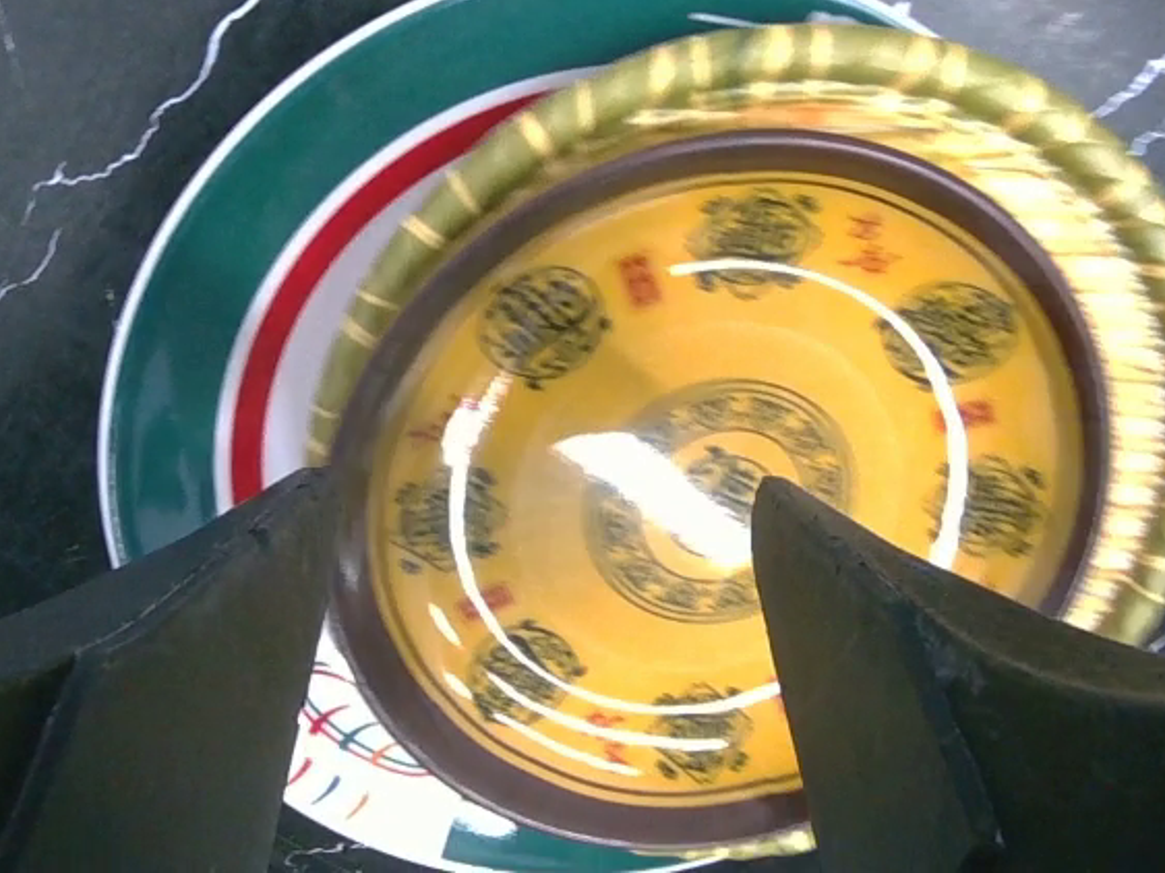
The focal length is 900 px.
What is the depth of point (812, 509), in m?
0.121
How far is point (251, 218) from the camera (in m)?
0.166
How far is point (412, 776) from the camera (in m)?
0.194
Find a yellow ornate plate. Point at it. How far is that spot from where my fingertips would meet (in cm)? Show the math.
Where the fingertips would meet: pixel (540, 492), depth: about 14.9 cm
Yellow ornate plate: pixel (872, 309), depth: about 16.4 cm
Ahead = object depth - fingertip depth = 16.4 - 14.9 = 1.5 cm
Right of the fingertips: about 6.0 cm
Down from the fingertips: about -3.2 cm
Distance = sqrt(ahead^2 + right^2 + down^2) = sqrt(1.5^2 + 6.0^2 + (-3.2)^2) = 7.0 cm
